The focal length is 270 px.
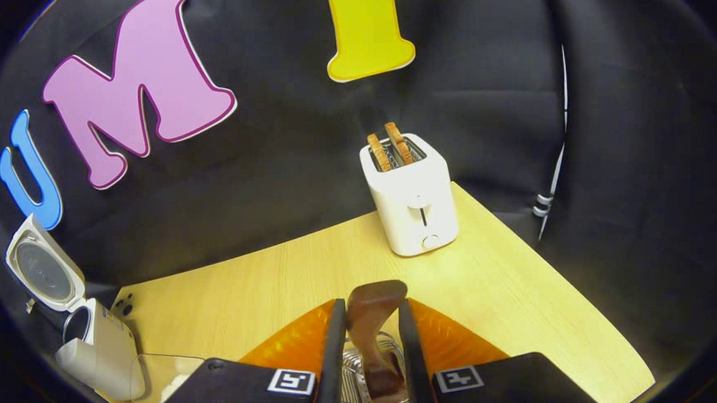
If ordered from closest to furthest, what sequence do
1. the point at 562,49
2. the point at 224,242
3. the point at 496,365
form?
the point at 496,365
the point at 562,49
the point at 224,242

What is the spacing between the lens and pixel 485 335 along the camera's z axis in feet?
0.888

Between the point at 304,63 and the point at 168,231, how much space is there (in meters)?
0.490

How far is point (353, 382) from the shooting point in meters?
0.235

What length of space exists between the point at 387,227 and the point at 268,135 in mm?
267

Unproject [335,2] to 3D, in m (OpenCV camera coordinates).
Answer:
(-0.036, -0.331, 0.284)

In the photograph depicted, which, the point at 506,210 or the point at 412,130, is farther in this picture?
the point at 506,210

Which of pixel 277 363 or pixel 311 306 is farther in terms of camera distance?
pixel 311 306

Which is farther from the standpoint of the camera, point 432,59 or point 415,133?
point 415,133

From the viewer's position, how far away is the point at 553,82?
36.7 cm

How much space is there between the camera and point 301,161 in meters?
0.481

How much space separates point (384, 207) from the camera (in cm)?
38.6

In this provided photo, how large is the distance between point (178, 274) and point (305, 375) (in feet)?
2.468

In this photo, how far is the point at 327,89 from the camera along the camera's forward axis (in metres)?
0.396

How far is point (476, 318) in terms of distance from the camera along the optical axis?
0.298 m

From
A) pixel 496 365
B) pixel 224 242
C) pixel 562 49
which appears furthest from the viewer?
pixel 224 242

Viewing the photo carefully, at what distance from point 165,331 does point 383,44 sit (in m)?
0.811

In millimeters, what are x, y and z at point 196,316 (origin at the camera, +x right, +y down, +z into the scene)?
(-361, 296, 455)

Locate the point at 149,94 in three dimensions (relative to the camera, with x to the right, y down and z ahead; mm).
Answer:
(-330, -183, 284)

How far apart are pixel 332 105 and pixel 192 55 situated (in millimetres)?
257

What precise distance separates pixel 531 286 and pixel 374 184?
29.0 cm

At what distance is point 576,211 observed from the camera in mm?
445

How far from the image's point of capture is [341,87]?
1.321 feet
